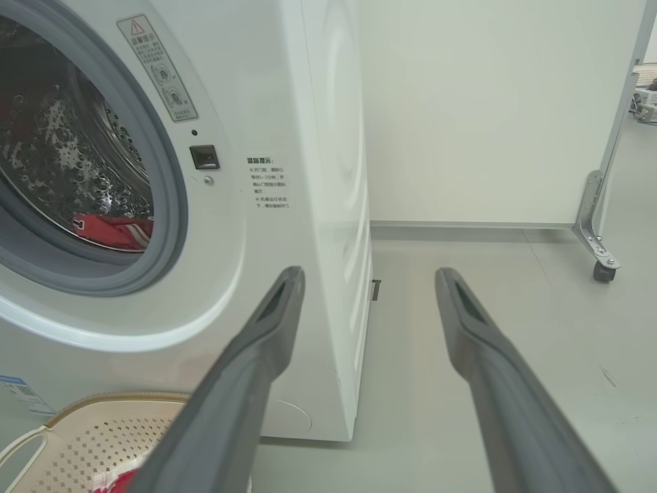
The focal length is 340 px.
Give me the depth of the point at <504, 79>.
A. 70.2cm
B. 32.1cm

A

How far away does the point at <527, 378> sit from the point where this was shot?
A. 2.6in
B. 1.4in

A

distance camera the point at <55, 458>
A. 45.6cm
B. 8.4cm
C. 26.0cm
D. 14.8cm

A

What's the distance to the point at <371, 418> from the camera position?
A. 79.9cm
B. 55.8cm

B

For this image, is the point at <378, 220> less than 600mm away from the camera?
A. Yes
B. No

B

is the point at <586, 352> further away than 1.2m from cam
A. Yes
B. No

B

